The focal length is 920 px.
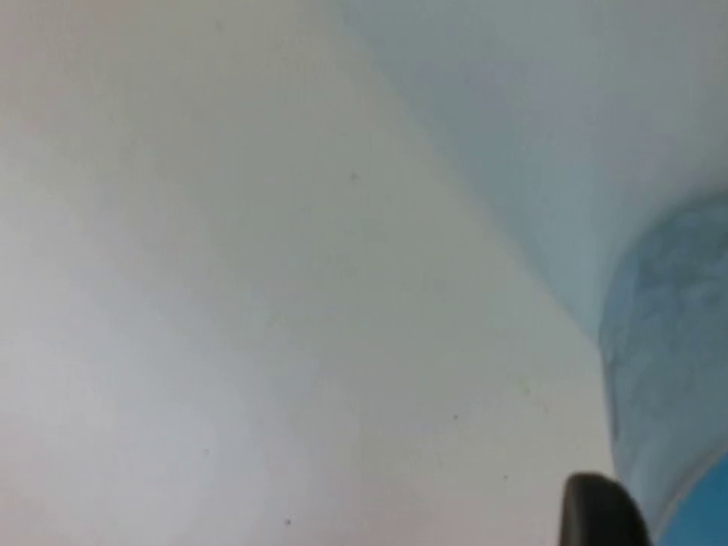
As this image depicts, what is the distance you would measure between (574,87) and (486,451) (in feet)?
0.302

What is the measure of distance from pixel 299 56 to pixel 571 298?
0.081 meters

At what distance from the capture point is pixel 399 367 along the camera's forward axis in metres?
0.220

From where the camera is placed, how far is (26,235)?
211 mm

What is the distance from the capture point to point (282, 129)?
0.197 m

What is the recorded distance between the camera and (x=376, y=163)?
0.653 ft

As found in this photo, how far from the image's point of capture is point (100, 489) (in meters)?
0.239

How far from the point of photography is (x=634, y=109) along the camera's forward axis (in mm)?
191

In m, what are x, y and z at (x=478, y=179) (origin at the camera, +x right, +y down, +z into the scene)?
(0.025, -0.020, 0.199)

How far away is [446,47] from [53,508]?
0.509ft

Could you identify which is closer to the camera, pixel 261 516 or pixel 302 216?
pixel 302 216

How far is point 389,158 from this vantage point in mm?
198

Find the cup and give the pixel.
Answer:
(719, 326)

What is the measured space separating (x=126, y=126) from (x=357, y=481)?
0.104 meters

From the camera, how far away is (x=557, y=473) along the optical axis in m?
0.230

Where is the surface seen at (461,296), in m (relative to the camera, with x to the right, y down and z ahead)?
(0.023, 0.005, 0.211)

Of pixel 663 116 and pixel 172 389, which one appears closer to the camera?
pixel 663 116

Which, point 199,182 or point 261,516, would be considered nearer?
point 199,182
